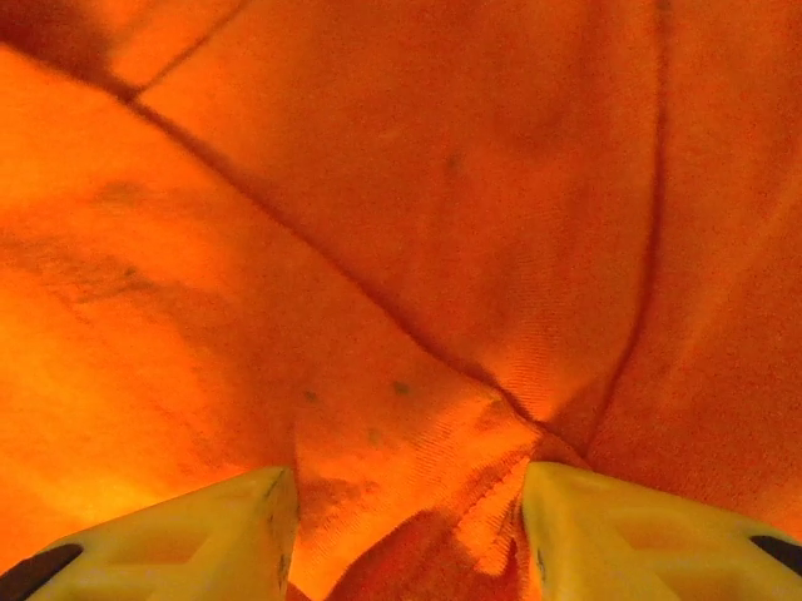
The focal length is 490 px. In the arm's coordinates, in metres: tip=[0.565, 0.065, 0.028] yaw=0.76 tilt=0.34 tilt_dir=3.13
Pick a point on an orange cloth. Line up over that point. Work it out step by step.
Orange cloth: at (426, 426)
Spot straight below the gripper: (411, 485)
Error right in the picture ≈ 0.003 m
Error up in the picture ≈ 0.012 m
Picture right, in the arm's axes = (cos(yaw), sin(yaw)) = (cos(0.76), sin(0.76)) = (0.725, 0.689)
Picture up, in the arm's axes = (-sin(yaw), cos(yaw)) = (-0.689, 0.725)
Move = error right × picture right + error up × picture up = 0.003 × (0.725, 0.689) + 0.012 × (-0.689, 0.725) = (-0.006, 0.011) m
Goal = tip + move = (0.565, 0.065) + (-0.006, 0.011) = (0.559, 0.076) m
Length of the move = √((-0.006)² + 0.011²) = 0.013 m
Already lined up (within 0.02 m)? 0.013 < 0.02, so yes
